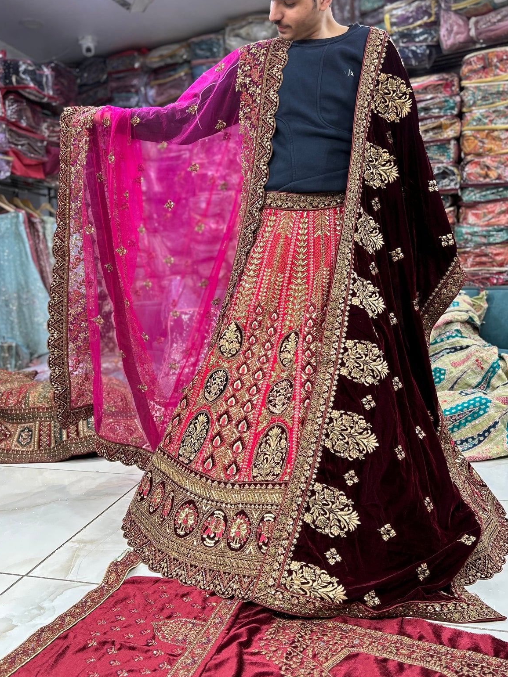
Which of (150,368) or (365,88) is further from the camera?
(150,368)

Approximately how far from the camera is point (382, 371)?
1.47 metres

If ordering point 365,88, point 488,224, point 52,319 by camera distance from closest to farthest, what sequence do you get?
1. point 365,88
2. point 52,319
3. point 488,224

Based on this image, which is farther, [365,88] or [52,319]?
[52,319]

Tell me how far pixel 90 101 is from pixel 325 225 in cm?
503

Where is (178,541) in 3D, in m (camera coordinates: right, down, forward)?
(-0.18, 0.49, 1.48)

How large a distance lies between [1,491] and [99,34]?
4.59 metres

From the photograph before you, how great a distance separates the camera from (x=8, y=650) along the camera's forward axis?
1.20 m

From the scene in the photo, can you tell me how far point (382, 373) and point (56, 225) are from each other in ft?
3.55

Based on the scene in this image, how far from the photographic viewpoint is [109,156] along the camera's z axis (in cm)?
190

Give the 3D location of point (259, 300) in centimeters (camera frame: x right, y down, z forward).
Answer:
(1, -10, 160)

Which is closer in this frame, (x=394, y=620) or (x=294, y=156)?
(x=394, y=620)

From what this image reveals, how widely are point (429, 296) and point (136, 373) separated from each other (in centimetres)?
91

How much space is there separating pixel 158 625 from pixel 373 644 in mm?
427

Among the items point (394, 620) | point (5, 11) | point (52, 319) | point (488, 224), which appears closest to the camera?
point (394, 620)

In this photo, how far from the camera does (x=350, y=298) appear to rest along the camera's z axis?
1495 mm

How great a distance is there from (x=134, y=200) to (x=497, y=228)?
2.92 meters

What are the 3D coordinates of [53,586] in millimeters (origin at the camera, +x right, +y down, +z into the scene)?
(-478, 593, 1457)

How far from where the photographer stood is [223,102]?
5.69 feet

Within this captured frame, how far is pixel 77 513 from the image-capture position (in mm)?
1939

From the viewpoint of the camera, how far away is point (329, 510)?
1342 mm

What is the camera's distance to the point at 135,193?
6.47 ft

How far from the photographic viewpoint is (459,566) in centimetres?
140
